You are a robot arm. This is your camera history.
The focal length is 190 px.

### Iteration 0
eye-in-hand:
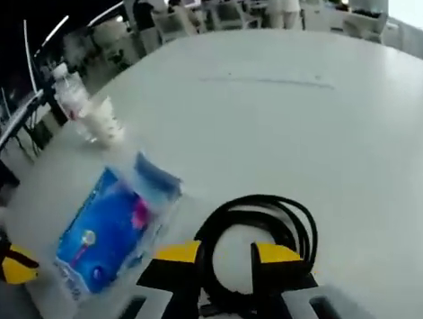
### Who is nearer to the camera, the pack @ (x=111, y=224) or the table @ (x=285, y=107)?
Looks like the pack.

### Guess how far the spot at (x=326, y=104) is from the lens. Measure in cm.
Roughly 26.9 cm from the viewpoint.


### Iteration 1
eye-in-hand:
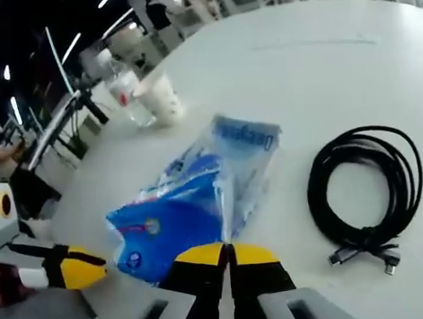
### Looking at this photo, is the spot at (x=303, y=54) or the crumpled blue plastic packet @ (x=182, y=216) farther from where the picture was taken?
That would be the spot at (x=303, y=54).

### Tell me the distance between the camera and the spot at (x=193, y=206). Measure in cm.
Approximately 14.4 cm.


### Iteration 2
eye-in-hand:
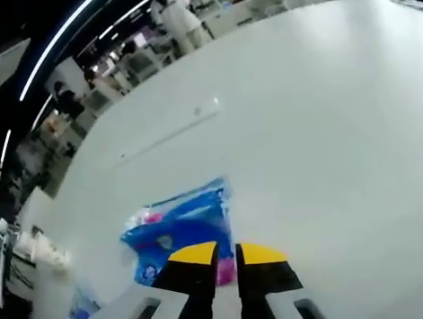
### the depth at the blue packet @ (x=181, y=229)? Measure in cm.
Somewhere near 18.2 cm.

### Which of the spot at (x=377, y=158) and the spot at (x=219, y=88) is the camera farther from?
My answer is the spot at (x=219, y=88).

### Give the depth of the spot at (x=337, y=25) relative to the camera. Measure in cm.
Depth: 34.9 cm.

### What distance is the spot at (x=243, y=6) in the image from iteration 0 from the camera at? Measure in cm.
Close to 204.4 cm.


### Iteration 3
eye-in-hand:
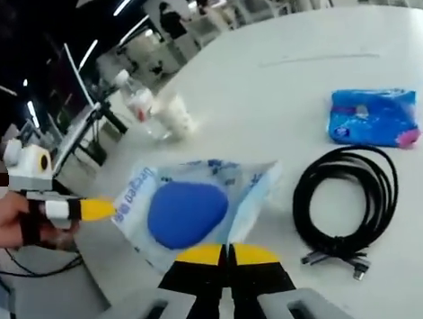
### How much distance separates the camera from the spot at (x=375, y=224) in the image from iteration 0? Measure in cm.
The camera is 13.2 cm from the spot at (x=375, y=224) in the image from iteration 0.

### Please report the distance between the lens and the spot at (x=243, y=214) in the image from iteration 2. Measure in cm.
That's 18.9 cm.

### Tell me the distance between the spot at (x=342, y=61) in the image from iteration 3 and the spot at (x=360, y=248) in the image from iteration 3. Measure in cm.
It's about 34.3 cm.

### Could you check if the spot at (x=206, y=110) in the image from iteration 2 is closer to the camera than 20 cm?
No.

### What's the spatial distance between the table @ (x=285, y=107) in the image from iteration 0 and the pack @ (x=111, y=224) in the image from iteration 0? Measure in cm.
Estimated: 29.5 cm.

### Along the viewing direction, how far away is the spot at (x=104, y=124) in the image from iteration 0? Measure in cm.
Maybe 28.3 cm.

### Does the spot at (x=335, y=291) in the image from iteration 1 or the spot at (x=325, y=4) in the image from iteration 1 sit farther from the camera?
That's the spot at (x=325, y=4) in the image from iteration 1.

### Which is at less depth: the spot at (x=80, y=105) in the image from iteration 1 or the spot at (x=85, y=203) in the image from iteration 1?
The spot at (x=85, y=203) in the image from iteration 1 is nearer the lens.

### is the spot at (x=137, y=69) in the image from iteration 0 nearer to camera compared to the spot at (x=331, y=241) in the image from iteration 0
No.

